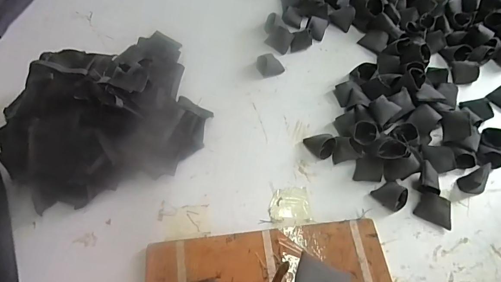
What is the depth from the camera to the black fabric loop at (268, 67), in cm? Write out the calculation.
Edges: (261, 55), (276, 75)
True size across the view ≈ 4.1 cm
Size in pixels = √((276 − 261)² + (75 − 55)²) = 25 px
Focal length ≈ 330 px
Depth = focal length × true size ÷ size in pixels = 330 × 4.1 ÷ 25 = 54.1 cm
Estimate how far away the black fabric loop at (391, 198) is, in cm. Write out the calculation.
Edges: (372, 190), (400, 209)
True size across the view ≈ 4.3 cm
Size in pixels = √((400 − 372)² + (209 − 190)²) = 34 px
Depth = focal length × true size ÷ size in pixels = 330 × 4.3 ÷ 34 = 41.7 cm
